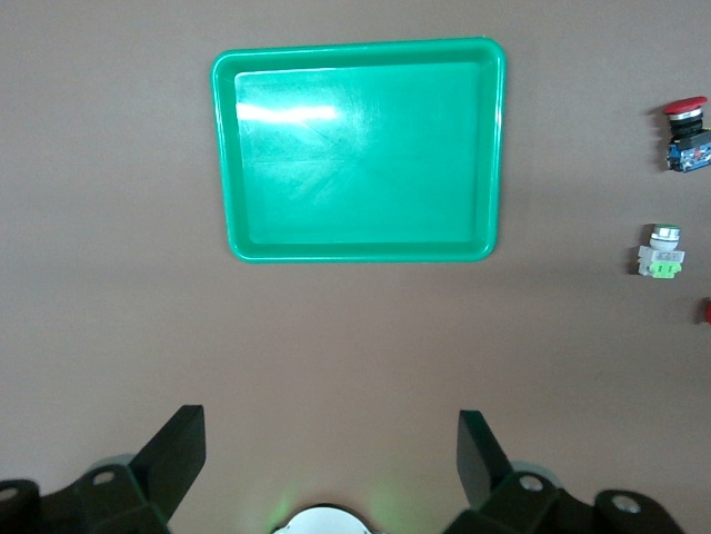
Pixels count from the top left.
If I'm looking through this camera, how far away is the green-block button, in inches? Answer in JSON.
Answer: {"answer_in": 20.2}
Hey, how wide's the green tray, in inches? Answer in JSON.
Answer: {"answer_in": 13.3}
